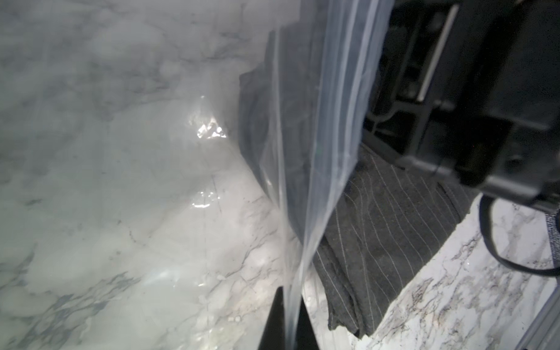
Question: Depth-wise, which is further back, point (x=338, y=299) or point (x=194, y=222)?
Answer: point (x=338, y=299)

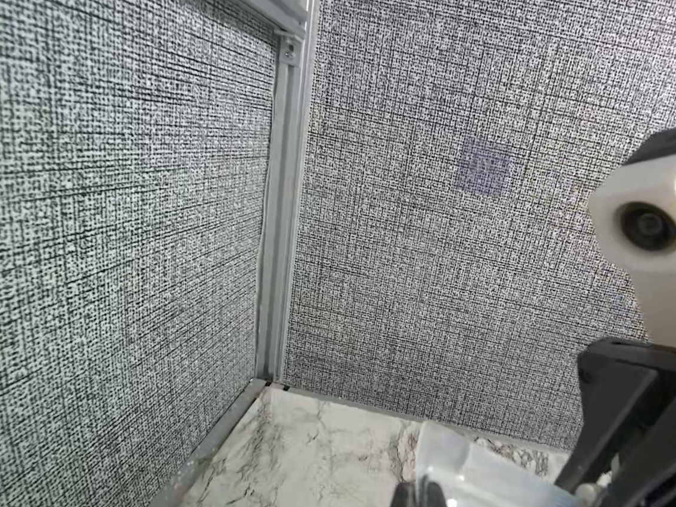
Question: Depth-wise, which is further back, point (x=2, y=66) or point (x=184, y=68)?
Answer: point (x=184, y=68)

